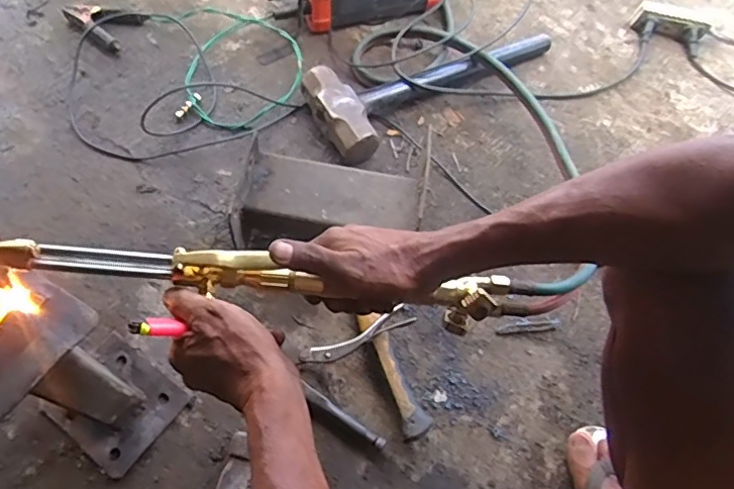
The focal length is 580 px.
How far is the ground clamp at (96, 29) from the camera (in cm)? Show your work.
Endpoints: (62, 7), (142, 25)
Real span ≈ 14.7 cm
Apparent span = √((142 - 62)² + (25 - 7)²) = 82 px
Depth = focal length × real span / apparent span = 580 × 14.7 / 82 = 104.0 cm
